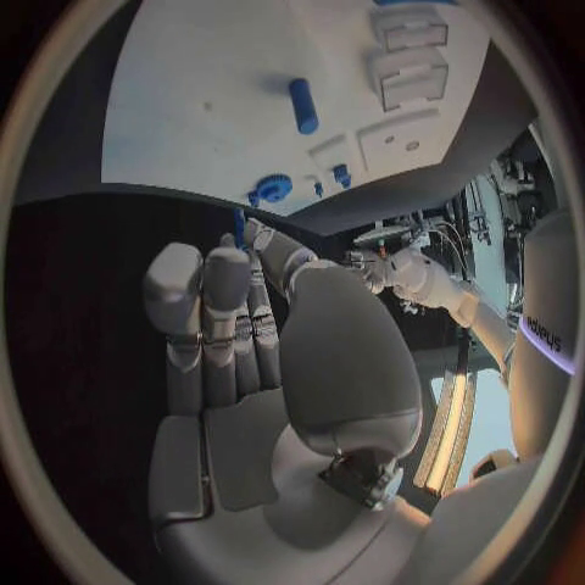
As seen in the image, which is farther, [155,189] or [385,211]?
[385,211]

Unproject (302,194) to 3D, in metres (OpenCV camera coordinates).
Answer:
(0.031, -0.162, 0.316)

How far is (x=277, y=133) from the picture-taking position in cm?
15.0

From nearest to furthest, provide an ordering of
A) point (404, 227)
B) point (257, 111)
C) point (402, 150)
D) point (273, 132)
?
point (257, 111) < point (273, 132) < point (402, 150) < point (404, 227)

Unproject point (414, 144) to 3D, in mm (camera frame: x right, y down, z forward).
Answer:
(192, -179, 165)

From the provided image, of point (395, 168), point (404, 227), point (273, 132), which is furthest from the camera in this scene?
point (404, 227)

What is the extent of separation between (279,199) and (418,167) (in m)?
0.292

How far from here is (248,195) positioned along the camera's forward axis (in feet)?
0.895

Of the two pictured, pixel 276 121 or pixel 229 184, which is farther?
pixel 229 184

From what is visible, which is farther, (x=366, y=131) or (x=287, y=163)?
(x=287, y=163)

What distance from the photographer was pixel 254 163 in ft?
0.634

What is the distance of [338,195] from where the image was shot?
13.76 inches

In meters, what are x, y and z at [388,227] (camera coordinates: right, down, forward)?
(1.086, -0.562, 1.533)

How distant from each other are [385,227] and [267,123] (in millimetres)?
1824

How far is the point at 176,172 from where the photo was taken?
6.14 inches

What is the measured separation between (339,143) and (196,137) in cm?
17.2

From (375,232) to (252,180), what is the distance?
1.729 metres

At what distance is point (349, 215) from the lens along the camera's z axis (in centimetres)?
51.0

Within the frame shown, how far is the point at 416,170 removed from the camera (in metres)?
0.243

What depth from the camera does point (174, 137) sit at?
0.359 feet

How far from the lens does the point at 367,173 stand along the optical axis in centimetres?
26.1

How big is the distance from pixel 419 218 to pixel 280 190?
1.466 metres

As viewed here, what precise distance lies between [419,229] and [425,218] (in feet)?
0.378
